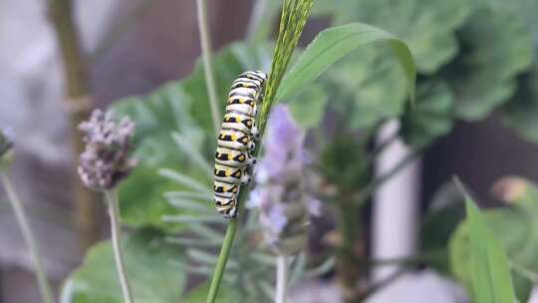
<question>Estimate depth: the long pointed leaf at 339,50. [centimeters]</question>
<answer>24</answer>
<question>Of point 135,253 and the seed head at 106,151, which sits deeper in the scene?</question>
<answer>point 135,253</answer>
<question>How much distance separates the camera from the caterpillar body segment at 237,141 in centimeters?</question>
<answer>25</answer>
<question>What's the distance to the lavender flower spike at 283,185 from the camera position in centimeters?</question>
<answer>29</answer>
